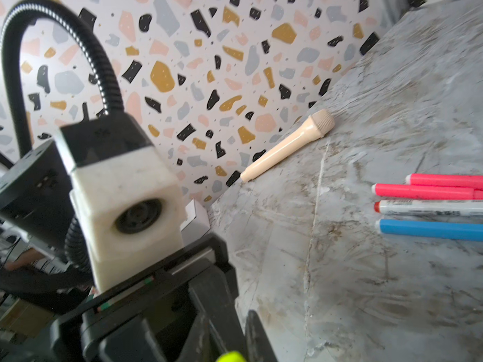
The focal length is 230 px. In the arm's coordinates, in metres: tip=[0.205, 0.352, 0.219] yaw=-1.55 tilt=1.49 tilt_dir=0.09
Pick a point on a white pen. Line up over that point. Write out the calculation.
White pen: at (444, 207)
Spot straight below the gripper: (228, 323)
Gap right in the picture ≈ 0.143 m
Gap up in the picture ≈ 0.142 m
Picture right, in the arm's axes = (cos(yaw), sin(yaw)) = (cos(-1.55), sin(-1.55)) = (0.021, -1.000)
Picture up, in the arm's axes = (-sin(yaw), cos(yaw)) = (1.000, 0.021)
Move = gap right × picture right + gap up × picture up = 0.143 × (0.021, -1.000) + 0.142 × (1.000, 0.021) = (0.145, -0.140) m
Goal = tip + move = (0.205, 0.352) + (0.145, -0.140) = (0.350, 0.212) m
Length of the move = √(0.145² + (-0.140)²) = 0.202 m
Lined up to begin with (within 0.02 m)? 0.202 ≥ 0.02, so no
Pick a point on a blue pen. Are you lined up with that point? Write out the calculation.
Blue pen: at (437, 230)
Spot straight below the gripper: (228, 323)
Gap right in the picture ≈ 0.125 m
Gap up in the picture ≈ 0.126 m
Picture right, in the arm's axes = (cos(yaw), sin(yaw)) = (cos(-1.55), sin(-1.55)) = (0.021, -1.000)
Picture up, in the arm's axes = (-sin(yaw), cos(yaw)) = (1.000, 0.021)
Move = gap right × picture right + gap up × picture up = 0.125 × (0.021, -1.000) + 0.126 × (1.000, 0.021) = (0.129, -0.122) m
Goal = tip + move = (0.205, 0.352) + (0.129, -0.122) = (0.334, 0.230) m
Length of the move = √(0.129² + (-0.122)²) = 0.178 m
Lined up (within 0.02 m)? 0.178 ≥ 0.02, so no
